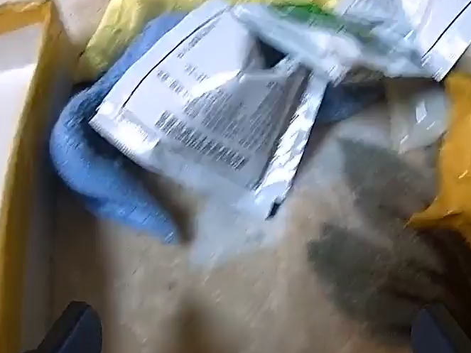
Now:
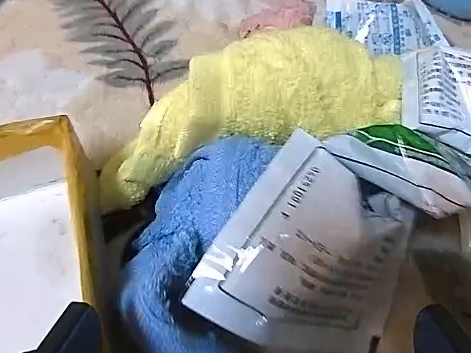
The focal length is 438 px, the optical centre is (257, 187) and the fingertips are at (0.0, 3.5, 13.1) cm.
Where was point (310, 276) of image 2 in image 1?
[192, 106]
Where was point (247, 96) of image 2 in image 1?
out of view
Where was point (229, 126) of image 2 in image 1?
[174, 4]
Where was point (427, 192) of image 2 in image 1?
[330, 59]
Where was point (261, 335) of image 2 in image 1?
[151, 158]
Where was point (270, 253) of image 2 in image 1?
[162, 83]
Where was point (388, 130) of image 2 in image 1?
[305, 10]
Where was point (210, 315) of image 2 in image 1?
[108, 134]
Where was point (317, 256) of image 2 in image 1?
[200, 88]
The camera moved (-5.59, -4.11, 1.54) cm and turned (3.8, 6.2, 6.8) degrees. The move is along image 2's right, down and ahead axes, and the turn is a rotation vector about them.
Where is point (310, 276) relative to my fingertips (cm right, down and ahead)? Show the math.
In image 1: (192, 106)
Lens distortion: small
With the camera's turn undone = (192, 106) rotated by (-3.8, -6.2, -6.8) degrees = (136, 145)
Disparity in x = 136 − 310 = -174 px
Pixels from centre = 136 − 257 = -121 px
Depth = (focal length × move right − pixels from centre × move ahead) ÷ disparity = (438 × (-5.59) − (-121) × 1.54) ÷ (-174) = (-2448.42 − (-186.34)) ÷ (-174) = -2262.08 ÷ (-174) = 13.0 cm
Right of the camera = (x − centre x) × depth ÷ focal length = (310 − 257) × 13.0 ÷ 438 = 1.6 cm
Down from the camera = (y − centre y) × depth ÷ focal length = (276 − 187) × 13.0 ÷ 438 = 2.6 cm
From the fingertips = (right, down, depth) − fingertips = (1.6, 2.6, 13.0) − (0.0, 3.5, 13.1) = (1.6, -0.9, -0.1) cm
Between the fingers? yes
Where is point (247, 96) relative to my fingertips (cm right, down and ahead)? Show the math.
In image 1: out of view, so can't triangulate
Depth ≈ 16.3 cm
Right of the camera = (x − centre x) × depth ÷ focal length = (247 − 257) × 16.3 ÷ 438 = -0.4 cm
Down from the camera = (y − centre y) × depth ÷ focal length = (96 − 187) × 16.3 ÷ 438 = -3.4 cm
From the fingertips = (right, down, depth) − fingertips = (-0.4, -3.4, 16.3) − (0.0, 3.5, 13.1) = (-0.4, -6.9, 3.2) cm
Between the fingers? no
